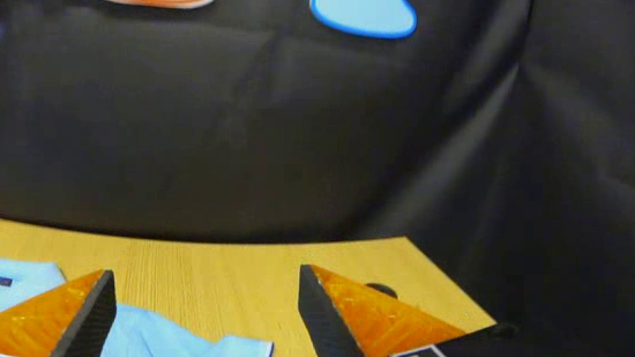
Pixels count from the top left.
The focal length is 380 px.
Query: Estimate the distance between the camera and the surface at [251, 228]. In cm, please.
Result: ~51.3 cm.
Query: Estimate the distance between the camera and the surface at [161, 45]. In cm, please.
Result: ~33.4 cm.
Query: Estimate the distance between the camera and the surface at [467, 119]. In cm, please.
Result: ~63.2 cm.
Query: Estimate the distance between the camera and the surface at [523, 41]. In cm, please.
Result: ~63.8 cm.
Query: Estimate the distance between the camera and the surface at [376, 117]. In cm, please.
Result: ~50.8 cm.
Query: Estimate the distance between the camera and the surface at [447, 337]. In cm, please.
Result: ~9.9 cm.
